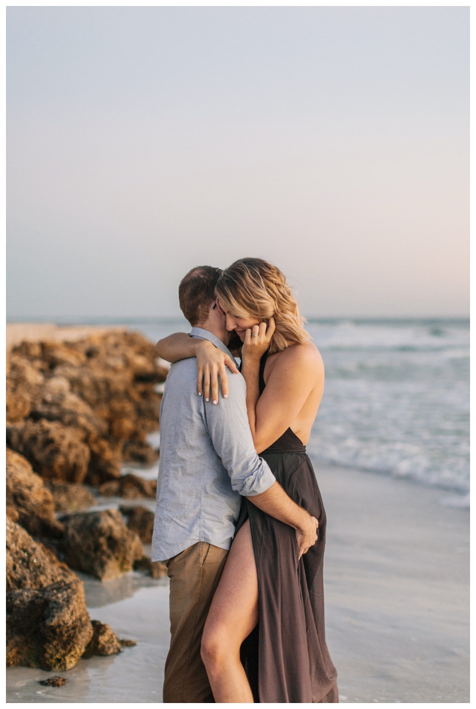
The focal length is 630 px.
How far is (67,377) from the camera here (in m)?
13.4

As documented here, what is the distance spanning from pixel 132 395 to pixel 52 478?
8015 millimetres

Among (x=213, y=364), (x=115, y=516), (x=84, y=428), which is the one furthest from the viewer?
(x=84, y=428)

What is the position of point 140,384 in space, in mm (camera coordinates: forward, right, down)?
(19828, -3086, 953)

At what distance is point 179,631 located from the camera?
8.54 feet

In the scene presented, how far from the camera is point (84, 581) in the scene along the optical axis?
500 centimetres

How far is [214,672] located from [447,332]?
1887 inches

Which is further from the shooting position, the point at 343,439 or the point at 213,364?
the point at 343,439

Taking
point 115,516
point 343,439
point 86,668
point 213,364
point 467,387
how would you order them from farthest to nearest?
1. point 467,387
2. point 343,439
3. point 115,516
4. point 86,668
5. point 213,364

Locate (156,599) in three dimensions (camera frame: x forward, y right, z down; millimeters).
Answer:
(4754, -618, 1862)

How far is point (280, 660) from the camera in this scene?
260 cm

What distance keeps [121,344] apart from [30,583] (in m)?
23.9

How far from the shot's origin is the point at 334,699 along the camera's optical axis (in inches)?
120

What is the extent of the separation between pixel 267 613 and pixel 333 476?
7130mm

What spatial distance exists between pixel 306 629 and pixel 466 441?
31.5ft

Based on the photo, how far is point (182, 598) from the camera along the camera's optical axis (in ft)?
8.53

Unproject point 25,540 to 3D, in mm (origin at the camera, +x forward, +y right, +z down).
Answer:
(4164, -1413, 1235)

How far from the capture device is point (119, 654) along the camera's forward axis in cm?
394

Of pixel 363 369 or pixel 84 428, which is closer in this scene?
pixel 84 428

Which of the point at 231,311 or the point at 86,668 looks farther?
the point at 86,668

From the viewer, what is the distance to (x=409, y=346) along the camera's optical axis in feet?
125

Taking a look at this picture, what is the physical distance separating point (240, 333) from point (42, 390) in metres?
8.34

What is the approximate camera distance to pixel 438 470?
9586 mm
